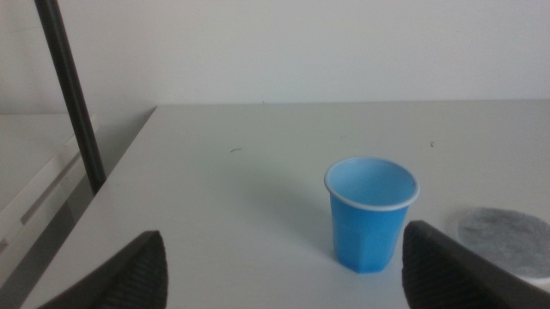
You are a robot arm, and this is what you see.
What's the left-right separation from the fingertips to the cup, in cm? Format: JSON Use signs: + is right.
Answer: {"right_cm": 8.6}
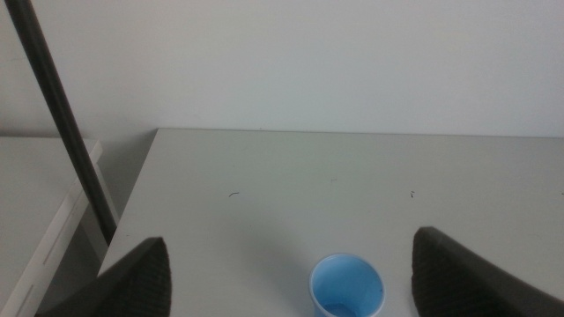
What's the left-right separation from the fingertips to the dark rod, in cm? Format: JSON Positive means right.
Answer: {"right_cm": -24.7}
